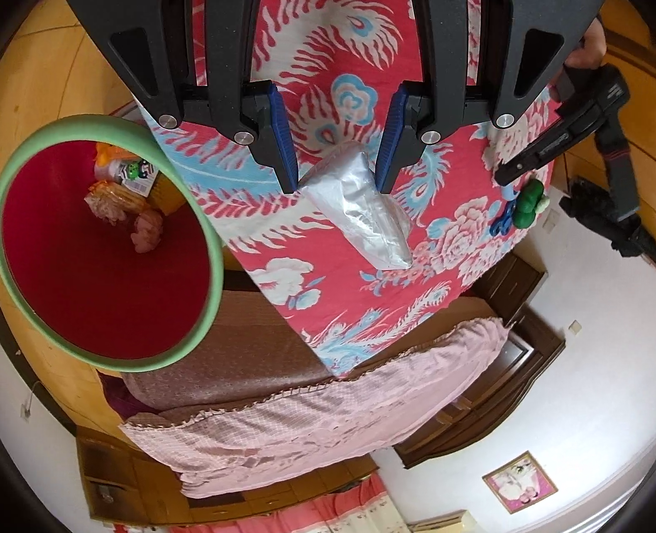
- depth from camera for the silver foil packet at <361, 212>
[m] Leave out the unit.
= 0.12
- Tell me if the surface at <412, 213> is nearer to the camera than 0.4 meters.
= Yes
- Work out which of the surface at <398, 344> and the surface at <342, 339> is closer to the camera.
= surface at <342, 339>
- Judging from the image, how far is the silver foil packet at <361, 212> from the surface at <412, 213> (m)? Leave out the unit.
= 0.13
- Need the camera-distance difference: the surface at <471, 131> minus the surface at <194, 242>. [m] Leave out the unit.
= -0.07
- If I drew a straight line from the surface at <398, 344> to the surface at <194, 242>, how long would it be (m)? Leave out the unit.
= 0.73
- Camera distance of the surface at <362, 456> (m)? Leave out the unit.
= 2.57
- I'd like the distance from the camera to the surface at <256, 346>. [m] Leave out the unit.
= 0.58
